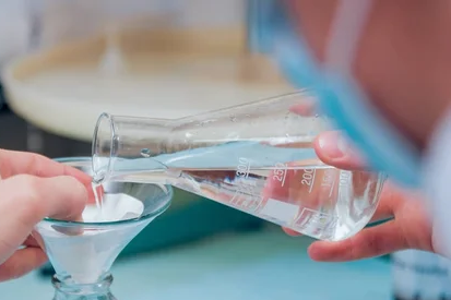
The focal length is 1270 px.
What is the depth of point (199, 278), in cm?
98.6
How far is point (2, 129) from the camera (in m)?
1.25
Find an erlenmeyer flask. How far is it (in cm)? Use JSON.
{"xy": [244, 164], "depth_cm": 69.6}
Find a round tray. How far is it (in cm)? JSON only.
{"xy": [142, 81], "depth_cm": 113.9}
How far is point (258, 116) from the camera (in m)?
0.71
